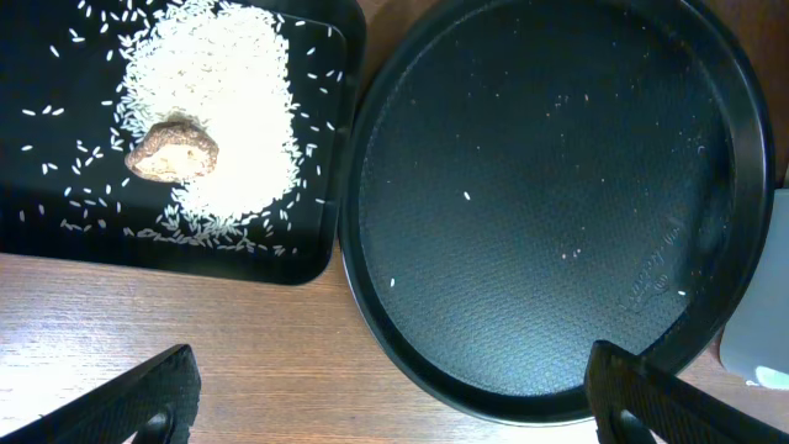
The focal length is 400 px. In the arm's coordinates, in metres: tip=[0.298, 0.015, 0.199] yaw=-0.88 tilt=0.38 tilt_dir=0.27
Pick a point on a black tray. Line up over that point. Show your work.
Black tray: at (69, 80)
Going straight down, the gripper lands at: (351, 239)
Offset right in the image ≈ -0.180 m
Offset up in the image ≈ 0.105 m
Image right, in the arm's axes = (cos(yaw), sin(yaw)) = (cos(-0.88), sin(-0.88)) = (0.637, -0.771)
Image up, in the arm's axes = (-sin(yaw), cos(yaw)) = (0.771, 0.637)
Move = offset right × image right + offset up × image up = -0.180 × (0.637, -0.771) + 0.105 × (0.771, 0.637) = (-0.034, 0.206) m
Target = tip + move = (0.298, 0.015) + (-0.034, 0.206) = (0.264, 0.221) m
Length of the move = √((-0.034)² + 0.206²) = 0.209 m
Lined up to begin with (within 0.02 m)? 0.209 ≥ 0.02, so no
